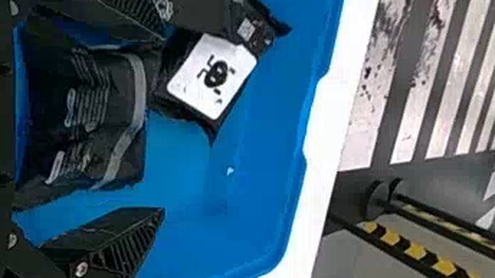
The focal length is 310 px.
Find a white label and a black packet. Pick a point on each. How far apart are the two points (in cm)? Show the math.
White label: at (207, 81), depth ≈ 25.5 cm
Black packet: at (91, 85), depth ≈ 18.0 cm
Gap across the image ≈ 5.3 cm
Depth gap = 25.5 − 18.0 = 7.5 cm
Straight-line distance = √(gap across the image² + depth gap²) = √(5.3² + 7.5²) = 9.2 cm
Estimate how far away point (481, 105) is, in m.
3.874
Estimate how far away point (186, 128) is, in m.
0.291
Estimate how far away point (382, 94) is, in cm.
206.5
